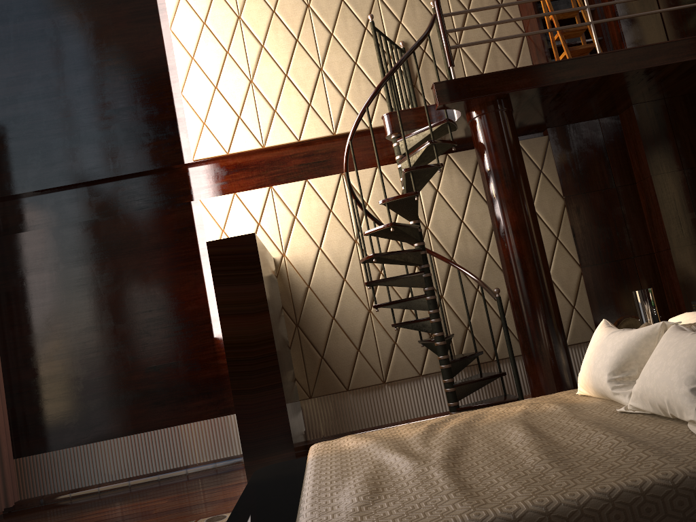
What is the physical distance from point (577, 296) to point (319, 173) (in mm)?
2383

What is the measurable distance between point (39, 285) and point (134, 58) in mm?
2068

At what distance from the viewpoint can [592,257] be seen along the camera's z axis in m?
5.01

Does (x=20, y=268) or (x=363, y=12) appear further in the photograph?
(x=363, y=12)

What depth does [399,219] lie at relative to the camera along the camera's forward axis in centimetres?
501

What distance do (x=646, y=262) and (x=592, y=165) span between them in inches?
36.3

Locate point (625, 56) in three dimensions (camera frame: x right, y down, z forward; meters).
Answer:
(1.91, -1.41, 4.14)

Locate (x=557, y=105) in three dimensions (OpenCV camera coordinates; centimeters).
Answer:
(158, -118, 455)

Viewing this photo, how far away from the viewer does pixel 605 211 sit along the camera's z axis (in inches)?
199

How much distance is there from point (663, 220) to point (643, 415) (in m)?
3.36

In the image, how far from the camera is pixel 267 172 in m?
5.13

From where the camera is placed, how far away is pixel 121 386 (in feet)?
15.8

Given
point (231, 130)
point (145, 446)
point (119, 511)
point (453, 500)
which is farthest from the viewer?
point (231, 130)

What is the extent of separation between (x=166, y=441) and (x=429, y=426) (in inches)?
117

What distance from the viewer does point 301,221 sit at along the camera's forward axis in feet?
16.4

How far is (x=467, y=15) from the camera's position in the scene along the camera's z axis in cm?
526

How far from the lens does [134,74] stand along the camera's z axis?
5.13 meters

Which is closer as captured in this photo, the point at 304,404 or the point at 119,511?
the point at 119,511

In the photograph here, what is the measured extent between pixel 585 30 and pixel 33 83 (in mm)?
4766

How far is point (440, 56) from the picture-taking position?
17.1ft

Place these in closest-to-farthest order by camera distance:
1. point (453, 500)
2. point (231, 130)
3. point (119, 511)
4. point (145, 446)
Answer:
1. point (453, 500)
2. point (119, 511)
3. point (145, 446)
4. point (231, 130)

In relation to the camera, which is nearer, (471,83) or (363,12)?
(471,83)

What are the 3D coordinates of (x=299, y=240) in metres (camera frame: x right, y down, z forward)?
(-0.40, -0.17, 4.97)
